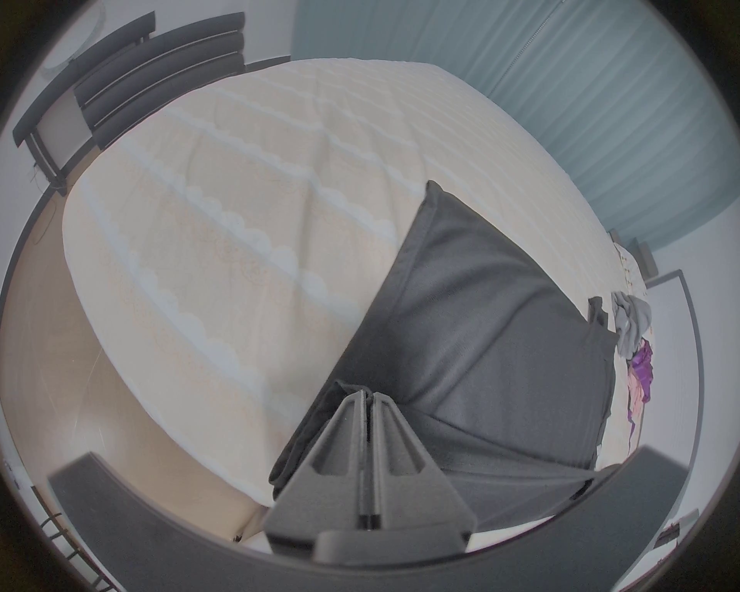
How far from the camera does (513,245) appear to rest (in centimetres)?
21.8

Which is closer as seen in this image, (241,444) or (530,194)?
(241,444)

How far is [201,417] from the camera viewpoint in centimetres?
9.3

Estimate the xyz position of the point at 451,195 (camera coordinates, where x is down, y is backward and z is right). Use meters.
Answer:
(-0.113, -0.201, 0.092)

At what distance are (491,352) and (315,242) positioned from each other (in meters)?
0.181

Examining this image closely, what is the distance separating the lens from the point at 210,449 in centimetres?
8.9

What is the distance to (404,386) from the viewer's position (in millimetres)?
128

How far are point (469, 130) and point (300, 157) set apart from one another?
1.278ft

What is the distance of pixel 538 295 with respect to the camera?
0.692 ft

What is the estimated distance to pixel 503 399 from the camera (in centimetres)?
15.2

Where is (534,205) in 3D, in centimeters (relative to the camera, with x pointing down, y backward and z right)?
(-17.8, -30.1, 32.4)

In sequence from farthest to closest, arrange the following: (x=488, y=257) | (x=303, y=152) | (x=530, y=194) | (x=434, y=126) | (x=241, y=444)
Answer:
(x=530, y=194) > (x=434, y=126) > (x=488, y=257) > (x=303, y=152) > (x=241, y=444)

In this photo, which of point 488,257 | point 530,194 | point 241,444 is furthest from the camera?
point 530,194

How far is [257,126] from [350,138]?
0.112 m

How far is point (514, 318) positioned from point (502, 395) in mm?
82

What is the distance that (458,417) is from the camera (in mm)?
134

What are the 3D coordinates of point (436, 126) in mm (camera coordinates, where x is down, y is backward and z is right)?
(-296, -274, 117)

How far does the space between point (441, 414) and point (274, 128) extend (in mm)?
327

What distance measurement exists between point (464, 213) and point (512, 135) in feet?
2.093

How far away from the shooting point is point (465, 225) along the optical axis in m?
0.196

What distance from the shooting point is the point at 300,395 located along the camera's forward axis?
116 millimetres

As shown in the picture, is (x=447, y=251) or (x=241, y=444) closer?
(x=241, y=444)

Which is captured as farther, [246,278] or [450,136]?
[450,136]
